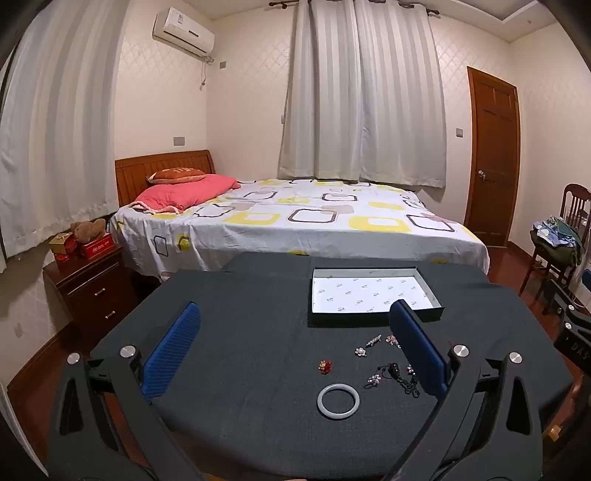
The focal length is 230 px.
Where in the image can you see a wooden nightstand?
(92, 288)

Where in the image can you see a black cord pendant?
(397, 373)

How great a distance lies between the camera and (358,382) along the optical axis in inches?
13.09

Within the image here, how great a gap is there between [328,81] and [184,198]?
1655mm

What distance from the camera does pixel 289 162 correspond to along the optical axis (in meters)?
2.16

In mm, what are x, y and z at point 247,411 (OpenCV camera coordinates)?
(-76, 273, 280)

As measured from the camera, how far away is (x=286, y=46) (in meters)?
1.76

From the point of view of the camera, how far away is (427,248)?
781 millimetres

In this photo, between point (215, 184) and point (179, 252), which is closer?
point (179, 252)

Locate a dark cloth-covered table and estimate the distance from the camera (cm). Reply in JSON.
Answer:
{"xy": [240, 333], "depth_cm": 45.6}

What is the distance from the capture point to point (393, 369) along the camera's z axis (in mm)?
336

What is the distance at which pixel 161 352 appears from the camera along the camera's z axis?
0.07 meters

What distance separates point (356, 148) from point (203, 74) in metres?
1.91

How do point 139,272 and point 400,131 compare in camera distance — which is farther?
point 400,131

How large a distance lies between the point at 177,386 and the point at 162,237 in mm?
896

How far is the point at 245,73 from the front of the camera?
1.94 meters

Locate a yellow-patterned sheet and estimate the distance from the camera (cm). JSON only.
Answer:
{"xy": [296, 218], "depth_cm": 103.3}

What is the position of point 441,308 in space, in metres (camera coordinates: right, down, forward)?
(0.350, 0.163, 0.443)

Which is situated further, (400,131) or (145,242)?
(400,131)

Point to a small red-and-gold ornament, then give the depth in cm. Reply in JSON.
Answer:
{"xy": [324, 366], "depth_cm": 36.5}

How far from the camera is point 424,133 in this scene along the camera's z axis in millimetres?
1758

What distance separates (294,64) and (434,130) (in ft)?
4.98

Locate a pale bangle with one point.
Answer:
(337, 400)
